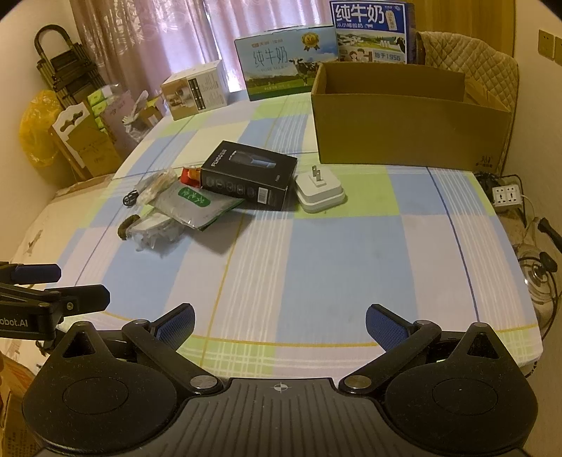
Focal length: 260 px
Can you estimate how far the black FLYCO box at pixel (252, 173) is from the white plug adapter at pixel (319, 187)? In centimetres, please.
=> ~9.2 cm
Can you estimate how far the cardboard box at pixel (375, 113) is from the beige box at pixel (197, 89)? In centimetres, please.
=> ~56.0 cm
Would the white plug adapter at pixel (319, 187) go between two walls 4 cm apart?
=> no
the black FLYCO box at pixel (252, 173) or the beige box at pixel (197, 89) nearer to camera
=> Looks like the black FLYCO box.
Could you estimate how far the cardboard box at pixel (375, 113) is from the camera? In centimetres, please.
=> I'd estimate 33.5 cm.
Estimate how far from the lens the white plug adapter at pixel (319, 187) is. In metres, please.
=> It's about 0.351 m away.
